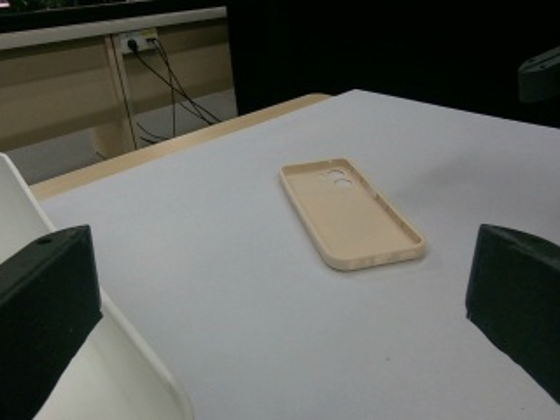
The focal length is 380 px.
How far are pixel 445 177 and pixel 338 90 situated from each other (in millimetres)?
977

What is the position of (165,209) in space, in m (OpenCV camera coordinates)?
(-0.115, -0.001, 0.371)

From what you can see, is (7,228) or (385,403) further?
(7,228)

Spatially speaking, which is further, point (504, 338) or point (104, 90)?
point (104, 90)

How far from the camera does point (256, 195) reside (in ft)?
1.293

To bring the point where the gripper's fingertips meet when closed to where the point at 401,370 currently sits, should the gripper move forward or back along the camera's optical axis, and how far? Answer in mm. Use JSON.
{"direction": "forward", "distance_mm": 108}

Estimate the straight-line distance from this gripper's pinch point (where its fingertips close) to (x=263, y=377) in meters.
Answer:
0.136

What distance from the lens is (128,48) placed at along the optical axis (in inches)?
58.04

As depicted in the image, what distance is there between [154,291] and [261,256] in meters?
0.088

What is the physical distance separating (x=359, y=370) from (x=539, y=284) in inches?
6.56

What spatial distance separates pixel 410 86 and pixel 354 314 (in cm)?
97.5

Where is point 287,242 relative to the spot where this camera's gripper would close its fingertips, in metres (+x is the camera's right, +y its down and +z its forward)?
(0.005, 0.020, 0.211)

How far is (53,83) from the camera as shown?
134.7 centimetres

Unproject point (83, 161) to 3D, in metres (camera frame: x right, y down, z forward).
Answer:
(-1.065, -0.261, 1.967)

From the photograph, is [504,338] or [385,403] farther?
[385,403]

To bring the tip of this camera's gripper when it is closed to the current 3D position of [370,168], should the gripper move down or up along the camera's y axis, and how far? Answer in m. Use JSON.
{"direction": "up", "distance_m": 0.054}

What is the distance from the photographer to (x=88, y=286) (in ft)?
0.261

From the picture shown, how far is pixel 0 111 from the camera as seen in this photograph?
126.5 cm

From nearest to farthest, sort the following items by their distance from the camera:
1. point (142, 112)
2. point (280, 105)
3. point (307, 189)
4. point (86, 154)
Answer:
point (307, 189) → point (280, 105) → point (142, 112) → point (86, 154)

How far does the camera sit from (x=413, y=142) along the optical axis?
0.493 m

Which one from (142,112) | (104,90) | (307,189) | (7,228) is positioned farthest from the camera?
(142,112)

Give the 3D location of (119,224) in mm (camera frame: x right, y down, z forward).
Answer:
(-152, 14, 348)

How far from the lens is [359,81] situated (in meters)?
1.230

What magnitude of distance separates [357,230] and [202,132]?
0.346m

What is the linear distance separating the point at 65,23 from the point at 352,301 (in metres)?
1.052

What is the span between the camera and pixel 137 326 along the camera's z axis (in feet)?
0.806

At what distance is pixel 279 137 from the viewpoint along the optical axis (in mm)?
519
